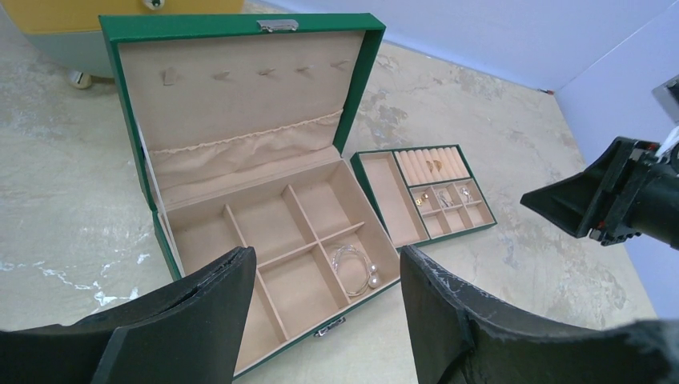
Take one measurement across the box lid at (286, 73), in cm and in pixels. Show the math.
Real span ≈ 23.2 cm
Edge pixels: (125, 114), (376, 51)
Span in pixels = √((376 − 125)² + (114 − 51)²) = 259 px
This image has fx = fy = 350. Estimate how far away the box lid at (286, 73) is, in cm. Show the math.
Depth = focal length × real span ÷ span in pixels = 350 × 23.2 ÷ 259 = 31.4 cm
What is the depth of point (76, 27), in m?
0.325
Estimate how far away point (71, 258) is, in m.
0.330
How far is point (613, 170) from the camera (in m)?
0.303
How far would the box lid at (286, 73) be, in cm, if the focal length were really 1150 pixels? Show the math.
Depth = focal length × real span ÷ span in pixels = 1150 × 23.2 ÷ 259 = 103.0 cm
